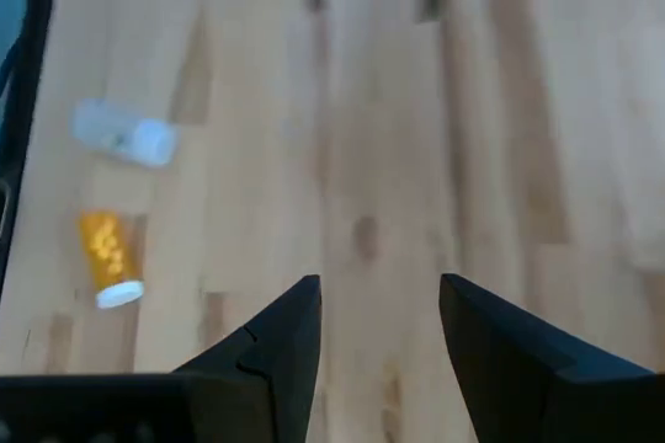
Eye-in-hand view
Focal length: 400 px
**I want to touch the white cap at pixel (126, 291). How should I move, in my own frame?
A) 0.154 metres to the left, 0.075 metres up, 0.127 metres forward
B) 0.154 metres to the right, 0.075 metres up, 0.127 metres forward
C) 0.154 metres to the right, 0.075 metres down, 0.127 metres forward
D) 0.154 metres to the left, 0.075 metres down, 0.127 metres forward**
D) 0.154 metres to the left, 0.075 metres down, 0.127 metres forward

